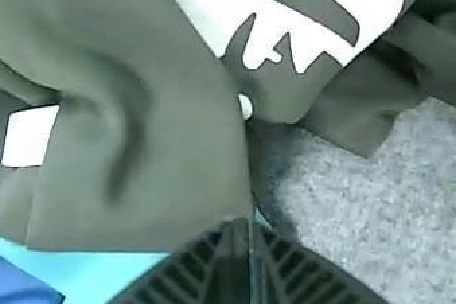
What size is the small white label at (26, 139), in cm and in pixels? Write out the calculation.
Actual size: about 1.4 cm
Opposite edges: (20, 167), (35, 108)
Apparent size = sqrt((35 - 20)^2 + (167 - 108)^2) = 61 px
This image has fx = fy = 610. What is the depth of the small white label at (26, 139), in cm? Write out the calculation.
Distance = focal length * actual size / apparent size = 610 * 1.4 / 61 = 14.0 cm
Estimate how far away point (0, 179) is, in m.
0.142
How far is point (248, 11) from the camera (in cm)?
15.2
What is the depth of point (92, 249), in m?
0.151
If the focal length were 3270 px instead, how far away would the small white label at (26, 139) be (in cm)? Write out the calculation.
Distance = focal length * actual size / apparent size = 3270 * 1.4 / 61 = 75.0 cm
